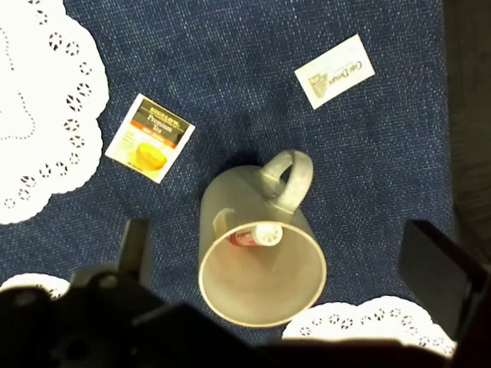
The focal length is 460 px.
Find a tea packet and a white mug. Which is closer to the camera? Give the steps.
Tea packet: pixel (149, 139), depth: about 41.1 cm
White mug: pixel (230, 198), depth: about 36.0 cm
Compare the depths: 36.0 < 41.1
Closer: white mug
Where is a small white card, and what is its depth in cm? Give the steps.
Location: (335, 71)
Endpoints: (303, 90), (366, 53)
Size in pixels = sqrt((366 - 303)^2 + (90 - 53)^2) = 73 px
True size: about 5.8 cm
Distance from the camera = focal length * true size / size in pixels = 460 * 5.8 / 73 = 36.5 cm
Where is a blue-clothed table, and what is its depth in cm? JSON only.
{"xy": [379, 158], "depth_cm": 42.3}
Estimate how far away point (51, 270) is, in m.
0.47
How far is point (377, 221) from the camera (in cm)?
45.0
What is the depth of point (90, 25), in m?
0.37
